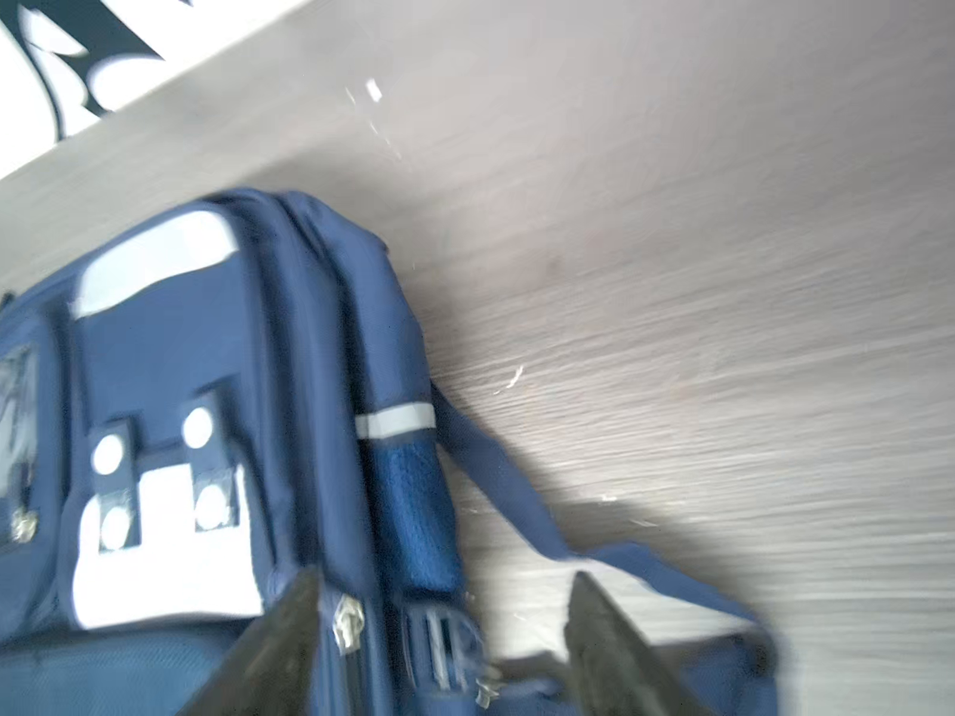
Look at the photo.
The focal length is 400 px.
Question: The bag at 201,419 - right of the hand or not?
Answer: No.

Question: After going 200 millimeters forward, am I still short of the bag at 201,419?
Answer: No.

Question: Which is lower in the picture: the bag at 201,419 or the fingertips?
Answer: The fingertips.

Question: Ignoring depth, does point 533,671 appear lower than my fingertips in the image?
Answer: Yes.

